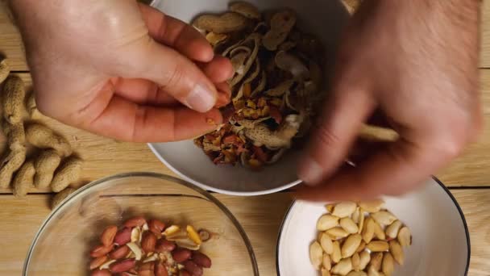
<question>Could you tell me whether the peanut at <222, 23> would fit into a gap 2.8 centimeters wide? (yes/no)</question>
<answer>Yes.</answer>
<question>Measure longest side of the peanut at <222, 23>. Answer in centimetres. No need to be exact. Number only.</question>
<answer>4</answer>
